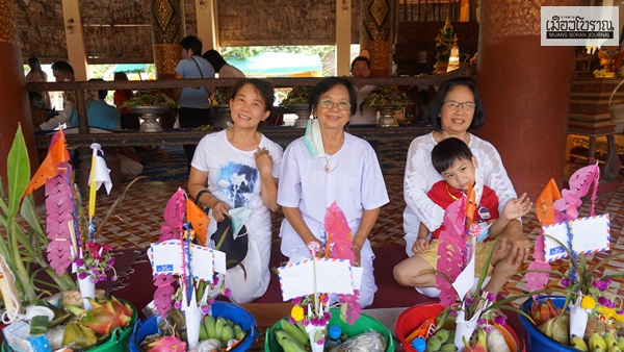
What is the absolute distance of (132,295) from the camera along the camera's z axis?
7.46ft

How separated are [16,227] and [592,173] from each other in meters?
1.70

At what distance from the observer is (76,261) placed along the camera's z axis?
4.30ft

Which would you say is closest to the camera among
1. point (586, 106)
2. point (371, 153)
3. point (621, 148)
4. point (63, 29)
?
point (371, 153)

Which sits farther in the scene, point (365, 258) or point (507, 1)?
point (507, 1)

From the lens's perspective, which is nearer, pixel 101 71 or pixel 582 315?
pixel 582 315

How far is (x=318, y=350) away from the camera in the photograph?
1.18 metres

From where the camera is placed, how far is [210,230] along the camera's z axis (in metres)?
1.95

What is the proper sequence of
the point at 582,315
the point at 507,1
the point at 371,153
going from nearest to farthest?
1. the point at 582,315
2. the point at 371,153
3. the point at 507,1

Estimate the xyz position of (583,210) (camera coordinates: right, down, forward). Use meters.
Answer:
(2.35, 0.30, 3.83)

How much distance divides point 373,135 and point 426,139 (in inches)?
87.1

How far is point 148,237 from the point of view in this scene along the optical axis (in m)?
3.31

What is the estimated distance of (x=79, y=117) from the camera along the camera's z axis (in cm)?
432

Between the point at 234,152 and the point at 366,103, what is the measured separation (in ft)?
8.95

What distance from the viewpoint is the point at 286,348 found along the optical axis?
1.19 metres

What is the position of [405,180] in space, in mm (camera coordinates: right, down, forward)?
(461, 23, 2201)

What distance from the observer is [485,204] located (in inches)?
81.1

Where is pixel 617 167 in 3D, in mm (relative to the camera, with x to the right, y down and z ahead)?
(3225, -93, 4695)

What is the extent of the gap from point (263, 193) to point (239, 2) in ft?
30.2

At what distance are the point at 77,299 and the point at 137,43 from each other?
10403 mm

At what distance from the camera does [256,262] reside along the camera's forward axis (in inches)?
84.0

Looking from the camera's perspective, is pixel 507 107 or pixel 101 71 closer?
pixel 507 107

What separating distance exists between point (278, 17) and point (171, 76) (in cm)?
329
